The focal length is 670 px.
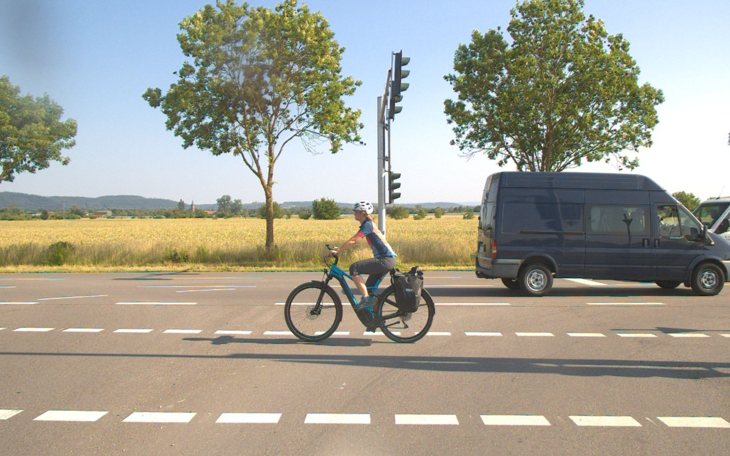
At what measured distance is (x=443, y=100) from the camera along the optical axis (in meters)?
35.6

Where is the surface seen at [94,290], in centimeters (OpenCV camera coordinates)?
(-636, 139, 1585)

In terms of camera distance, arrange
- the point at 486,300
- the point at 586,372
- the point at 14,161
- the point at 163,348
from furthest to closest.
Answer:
the point at 14,161 > the point at 486,300 > the point at 163,348 > the point at 586,372

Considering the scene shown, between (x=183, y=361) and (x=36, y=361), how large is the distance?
5.03ft

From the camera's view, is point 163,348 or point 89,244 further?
point 89,244

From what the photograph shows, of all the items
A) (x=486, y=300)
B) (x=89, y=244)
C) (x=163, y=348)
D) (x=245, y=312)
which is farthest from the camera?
(x=89, y=244)

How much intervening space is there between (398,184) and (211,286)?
399 inches

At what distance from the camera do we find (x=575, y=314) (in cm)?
1121

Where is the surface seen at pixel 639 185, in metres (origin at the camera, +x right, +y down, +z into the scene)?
(5.97, -0.88, 14.45)

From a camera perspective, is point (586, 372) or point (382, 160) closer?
point (586, 372)

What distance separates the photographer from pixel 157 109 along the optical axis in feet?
102

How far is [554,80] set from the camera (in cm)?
3482

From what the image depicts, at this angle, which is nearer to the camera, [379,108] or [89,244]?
[379,108]

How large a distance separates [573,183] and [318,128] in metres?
19.0

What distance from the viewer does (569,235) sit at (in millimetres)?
14176

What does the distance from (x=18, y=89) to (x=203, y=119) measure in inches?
345

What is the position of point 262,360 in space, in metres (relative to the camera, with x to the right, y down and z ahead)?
(-1.13, 1.39, 7.38)

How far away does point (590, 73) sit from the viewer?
114 feet

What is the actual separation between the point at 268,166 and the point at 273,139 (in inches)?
78.4

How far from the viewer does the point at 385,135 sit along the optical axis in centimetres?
2506

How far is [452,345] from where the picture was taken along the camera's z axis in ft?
27.2

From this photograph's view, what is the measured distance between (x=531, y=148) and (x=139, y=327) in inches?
1110

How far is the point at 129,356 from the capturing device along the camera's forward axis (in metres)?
7.57
